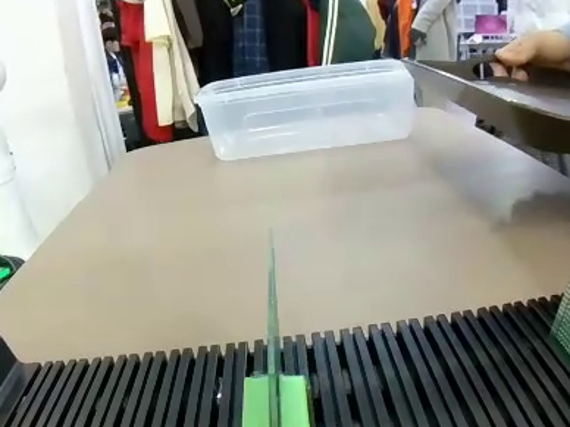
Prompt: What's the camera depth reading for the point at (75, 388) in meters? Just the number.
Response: 0.26

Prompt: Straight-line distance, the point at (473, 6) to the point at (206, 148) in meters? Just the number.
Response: 8.51

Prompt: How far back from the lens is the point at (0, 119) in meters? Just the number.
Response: 1.81

